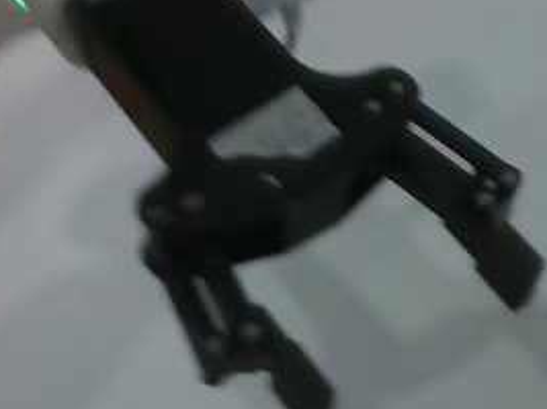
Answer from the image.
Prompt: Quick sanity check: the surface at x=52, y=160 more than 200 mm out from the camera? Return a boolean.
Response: true

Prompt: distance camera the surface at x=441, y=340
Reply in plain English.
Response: Judging by eye, the surface at x=441, y=340 is 434 mm from the camera.

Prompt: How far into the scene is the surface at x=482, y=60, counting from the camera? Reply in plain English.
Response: The surface at x=482, y=60 appears at a camera distance of 571 mm.

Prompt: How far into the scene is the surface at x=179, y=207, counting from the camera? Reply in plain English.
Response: The surface at x=179, y=207 is at a depth of 306 mm.

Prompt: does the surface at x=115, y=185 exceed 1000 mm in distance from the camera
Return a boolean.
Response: false

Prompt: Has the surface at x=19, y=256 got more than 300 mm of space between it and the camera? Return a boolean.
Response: true

